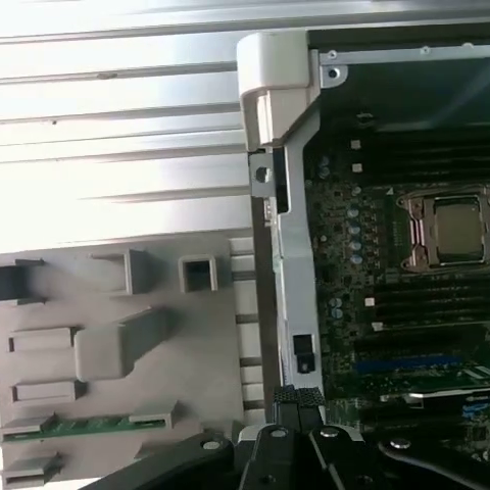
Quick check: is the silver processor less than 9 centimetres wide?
yes

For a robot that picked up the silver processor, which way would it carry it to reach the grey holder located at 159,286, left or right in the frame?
left

